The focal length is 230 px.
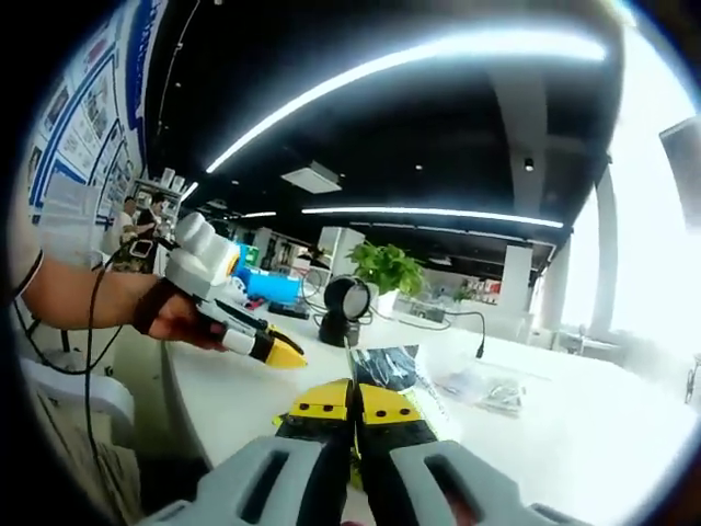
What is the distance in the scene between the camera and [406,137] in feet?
8.550

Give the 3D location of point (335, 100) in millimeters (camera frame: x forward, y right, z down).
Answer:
(2179, -327, -1993)

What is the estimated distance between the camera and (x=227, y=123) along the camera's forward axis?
8.818 feet

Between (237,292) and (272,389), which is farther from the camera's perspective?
(237,292)

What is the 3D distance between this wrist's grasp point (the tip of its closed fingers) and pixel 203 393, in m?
0.169

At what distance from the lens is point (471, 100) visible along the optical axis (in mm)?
1677

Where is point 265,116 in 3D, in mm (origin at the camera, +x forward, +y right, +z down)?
(2464, -1343, -2103)

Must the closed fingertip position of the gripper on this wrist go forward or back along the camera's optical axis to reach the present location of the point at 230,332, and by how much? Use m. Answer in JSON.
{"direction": "forward", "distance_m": 0.057}

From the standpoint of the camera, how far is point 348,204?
4983mm

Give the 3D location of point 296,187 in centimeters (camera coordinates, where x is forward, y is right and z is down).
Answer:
(471.7, -147.3, -179.9)

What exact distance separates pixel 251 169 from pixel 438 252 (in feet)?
15.005

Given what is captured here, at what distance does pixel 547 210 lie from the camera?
115.11 inches

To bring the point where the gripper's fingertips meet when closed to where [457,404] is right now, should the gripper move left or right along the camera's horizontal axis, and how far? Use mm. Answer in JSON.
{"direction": "right", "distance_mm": 112}

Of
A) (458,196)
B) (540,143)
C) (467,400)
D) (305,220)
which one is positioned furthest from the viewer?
(305,220)

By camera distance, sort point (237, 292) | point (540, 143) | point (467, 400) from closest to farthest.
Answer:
point (467, 400) → point (237, 292) → point (540, 143)

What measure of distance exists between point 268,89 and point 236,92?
545 millimetres

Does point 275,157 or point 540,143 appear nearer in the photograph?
point 540,143

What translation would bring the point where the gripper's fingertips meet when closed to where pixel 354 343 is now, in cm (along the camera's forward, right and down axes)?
(31.8, -3.0, 9.1)

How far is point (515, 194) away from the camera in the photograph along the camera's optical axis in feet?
9.654

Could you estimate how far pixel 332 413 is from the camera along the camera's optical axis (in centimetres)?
7.4

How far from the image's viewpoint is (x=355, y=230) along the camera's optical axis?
5.579 meters

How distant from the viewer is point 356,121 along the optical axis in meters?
2.504

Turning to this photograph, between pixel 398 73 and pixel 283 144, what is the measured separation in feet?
7.587

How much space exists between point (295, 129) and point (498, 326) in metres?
3.414

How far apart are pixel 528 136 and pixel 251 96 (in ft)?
11.191

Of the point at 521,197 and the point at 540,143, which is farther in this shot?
the point at 521,197

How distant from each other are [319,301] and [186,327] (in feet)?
2.466
